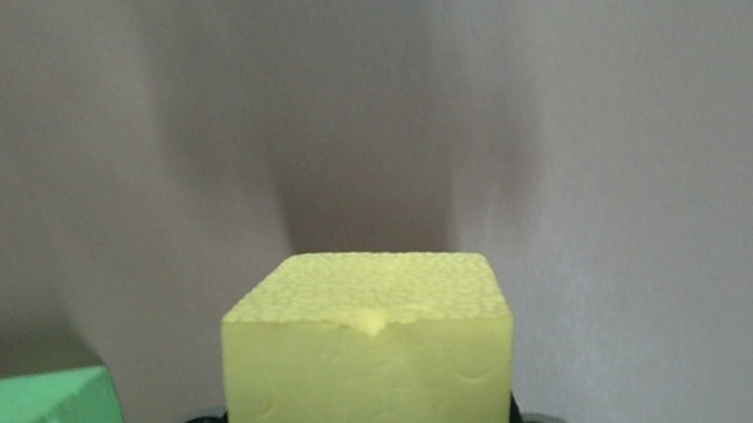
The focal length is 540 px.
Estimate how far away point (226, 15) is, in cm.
20.5
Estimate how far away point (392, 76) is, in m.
0.204
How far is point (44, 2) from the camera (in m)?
0.210
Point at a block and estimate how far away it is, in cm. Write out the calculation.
Position in the image: (367, 361)
Edges: (226, 388), (510, 388)
Apparent size = 510 - 226 = 284 px
True size ~ 5.7 cm
Depth = focal length * true size / apparent size = 540 * 5.7 / 284 = 10.8 cm
